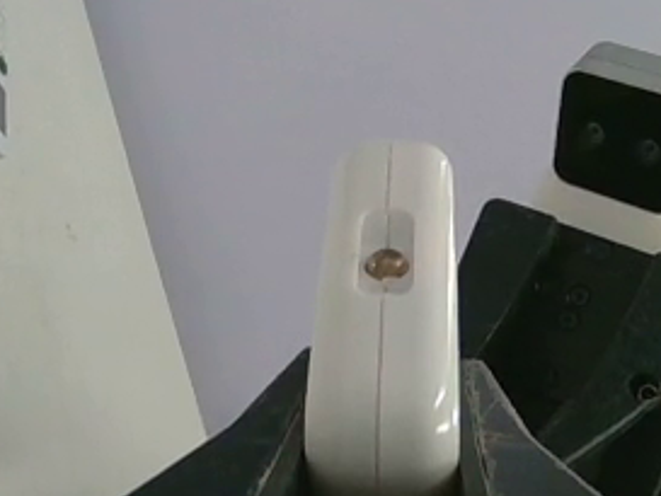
What is the Euclidean distance between the surface at (504, 59) and the surface at (335, 262)? Report lengths in centimetres. A rough figure will do. Answer in a sentence.
=> As the crow flies, the surface at (504, 59) to the surface at (335, 262) is 79cm.
What is the range offset of the surface at (560, 175) behind the surface at (335, 262)? Report lengths in centimetres. A rough figure will do. Answer in a sentence.
=> The surface at (560, 175) sits deeper in the scene than the surface at (335, 262), by 18cm.
Depth estimate for the surface at (509, 325), please. Report lengths in centimetres. A rough figure will do. Answer in a sentence.
=> The camera is separated from the surface at (509, 325) by 27cm.
Compute the depth of the surface at (579, 180) in camera coordinates. Report lengths in centimetres. A rough figure will do. Answer in a sentence.
=> Relative to the camera, the surface at (579, 180) sits at a depth of 29cm.
What distance is the surface at (504, 59) from the camera at? Report lengths in centimetres. A rough figure will do. Answer in a sentence.
=> By my estimate, the surface at (504, 59) is 87cm from the camera.
Estimate how far from the lens the surface at (526, 354) is. Report lengths in centimetres. A rough figure will do. Answer in a sentence.
=> The camera is separated from the surface at (526, 354) by 27cm.
I need to know if the surface at (490, 129) is closer than 200cm to the camera.
=> yes
Give an estimate of the distance between the surface at (490, 129) and the surface at (526, 354). Report lengths in centimetres. A rough figure will do. Answer in a sentence.
=> The actual distance between the surface at (490, 129) and the surface at (526, 354) is close to 61cm.
